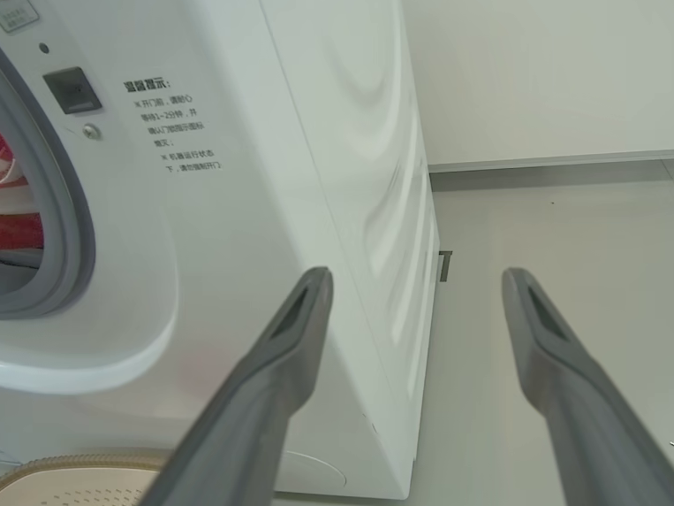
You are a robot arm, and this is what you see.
Prompt: camera to the spot at pixel [542, 376] distance pls
Response: The range from the camera to the spot at pixel [542, 376] is 3.1 in.

Prompt: Which is closer to the camera if you compare the spot at pixel [168, 220] and the spot at pixel [636, 49]?
Response: Of the spot at pixel [636, 49] and the spot at pixel [168, 220], the one nearer the lens is the spot at pixel [168, 220].

Prompt: How far is it from the spot at pixel [387, 115] over to the spot at pixel [636, 49]?
Response: The actual distance between the spot at pixel [387, 115] and the spot at pixel [636, 49] is close to 20.2 in.

Prompt: Tell me by how much the spot at pixel [632, 259] is farther from the camera than the spot at pixel [218, 10].
Response: From the camera, the spot at pixel [632, 259] is more distant than the spot at pixel [218, 10] by 18.7 in.

Prompt: The spot at pixel [640, 322] farther than the spot at pixel [387, 115] by?
Response: The depth gap between the spot at pixel [387, 115] and the farther spot at pixel [640, 322] is 4.2 in.

Prompt: How far is the spot at pixel [640, 322] away from the spot at pixel [632, 259]?
Response: Going straight from the spot at pixel [640, 322] to the spot at pixel [632, 259] covers 5.6 in.

Prompt: Tell me the distance between the spot at pixel [542, 376] and the spot at pixel [218, 10].
Response: A straight line from the spot at pixel [542, 376] to the spot at pixel [218, 10] would be 7.4 in long.

